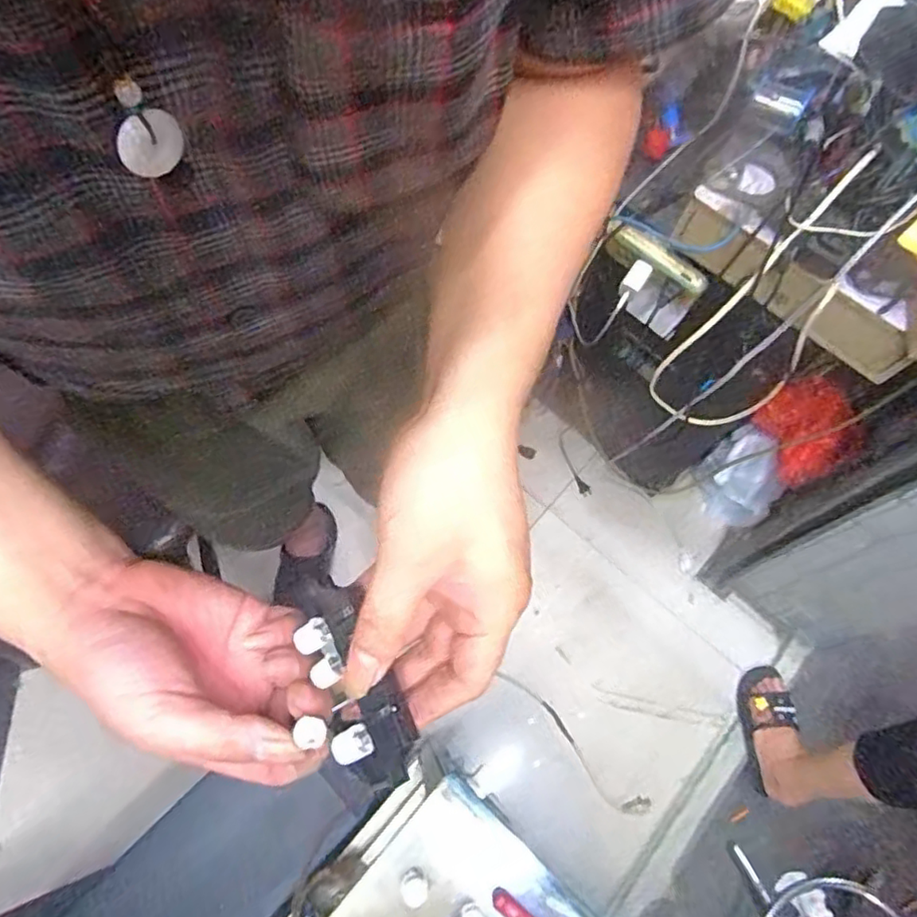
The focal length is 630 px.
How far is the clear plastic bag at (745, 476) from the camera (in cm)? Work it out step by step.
Edge pixels: (743, 425), (743, 528)
Actual span ~ 21.3 cm
Span in pixels = 528 - 425 = 103 px
Distance = focal length * actual span / span in pixels = 630 * 21.3 / 103 = 130.3 cm
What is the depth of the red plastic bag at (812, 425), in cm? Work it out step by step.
Edge pixels: (788, 383), (830, 473)
Actual span ~ 18.0 cm
Span in pixels = sqrt((830 - 788)**2 + (473 - 383)**2) = 99 px
Distance = focal length * actual span / span in pixels = 630 * 18.0 / 99 = 114.5 cm
